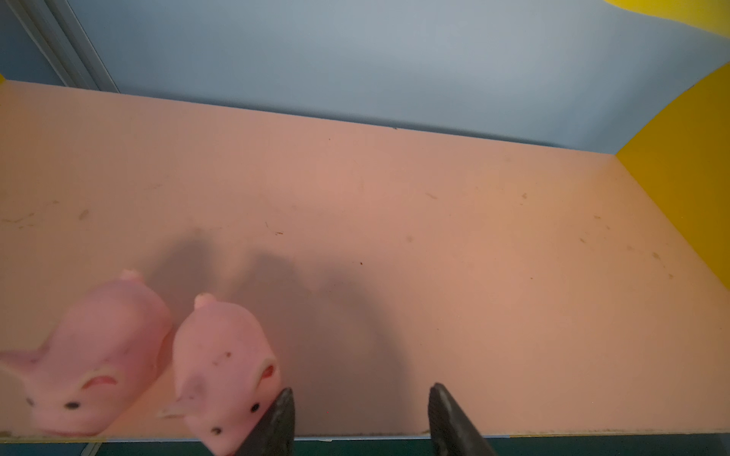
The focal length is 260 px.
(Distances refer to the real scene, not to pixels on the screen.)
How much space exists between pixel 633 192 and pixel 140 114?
37.9 cm

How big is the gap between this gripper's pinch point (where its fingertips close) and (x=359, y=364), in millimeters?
16

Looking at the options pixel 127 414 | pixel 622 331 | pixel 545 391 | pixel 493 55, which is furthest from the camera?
pixel 493 55

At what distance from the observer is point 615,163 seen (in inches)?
9.00

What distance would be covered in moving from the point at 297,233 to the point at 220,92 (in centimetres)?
27.0

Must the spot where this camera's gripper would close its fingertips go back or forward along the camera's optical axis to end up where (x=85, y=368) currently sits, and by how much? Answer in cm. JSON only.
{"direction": "back", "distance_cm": 1.9}

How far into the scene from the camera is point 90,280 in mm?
116

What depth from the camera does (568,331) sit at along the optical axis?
13.3 cm

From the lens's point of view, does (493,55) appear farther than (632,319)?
Yes

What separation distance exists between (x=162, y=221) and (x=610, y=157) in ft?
1.166

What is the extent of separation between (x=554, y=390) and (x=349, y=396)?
9.4 centimetres

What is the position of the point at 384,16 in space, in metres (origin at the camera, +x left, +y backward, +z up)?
(-0.024, -0.245, 0.206)

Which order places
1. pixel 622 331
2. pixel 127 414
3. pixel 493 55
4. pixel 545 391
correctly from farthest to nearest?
pixel 493 55, pixel 622 331, pixel 545 391, pixel 127 414

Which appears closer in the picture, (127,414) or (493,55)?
(127,414)

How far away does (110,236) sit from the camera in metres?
0.128

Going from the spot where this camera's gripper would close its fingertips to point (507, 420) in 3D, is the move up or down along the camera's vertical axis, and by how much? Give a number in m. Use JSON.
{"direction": "down", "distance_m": 0.017}

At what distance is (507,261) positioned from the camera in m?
0.152

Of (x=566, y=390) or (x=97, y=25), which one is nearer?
(x=566, y=390)

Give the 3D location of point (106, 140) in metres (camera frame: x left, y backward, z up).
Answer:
(0.161, -0.163, 0.064)

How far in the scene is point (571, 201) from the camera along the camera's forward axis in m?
0.190

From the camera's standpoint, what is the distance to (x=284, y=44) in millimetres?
268

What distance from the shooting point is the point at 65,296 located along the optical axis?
0.111 m

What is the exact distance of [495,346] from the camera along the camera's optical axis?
0.123 metres

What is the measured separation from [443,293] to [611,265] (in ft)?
0.391

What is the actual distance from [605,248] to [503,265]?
0.080 meters

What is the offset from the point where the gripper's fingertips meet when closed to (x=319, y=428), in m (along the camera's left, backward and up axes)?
(0.016, -0.002, -0.014)

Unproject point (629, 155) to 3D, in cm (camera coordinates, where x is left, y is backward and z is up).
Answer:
(-23.5, -22.4, 7.5)
